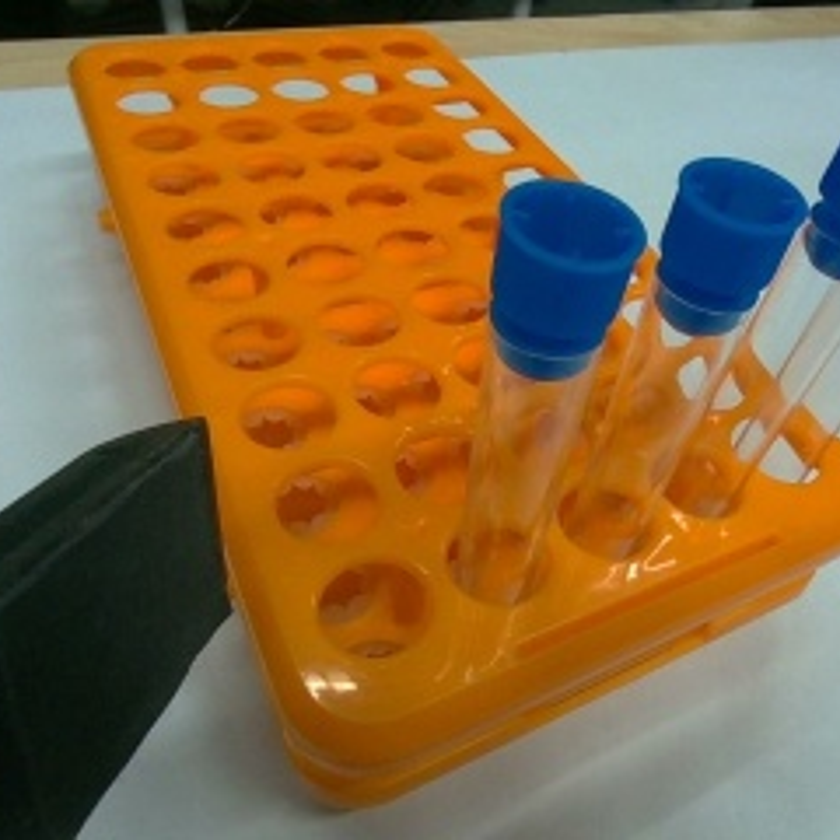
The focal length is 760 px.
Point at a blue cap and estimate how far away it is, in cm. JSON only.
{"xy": [736, 218], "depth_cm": 9.3}
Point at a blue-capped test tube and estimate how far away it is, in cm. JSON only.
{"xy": [568, 243], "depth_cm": 8.5}
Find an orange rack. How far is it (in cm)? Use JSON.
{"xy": [313, 152], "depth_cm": 21.4}
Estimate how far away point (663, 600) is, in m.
0.13
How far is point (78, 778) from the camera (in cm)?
6.0
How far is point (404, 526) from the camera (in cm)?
13.4
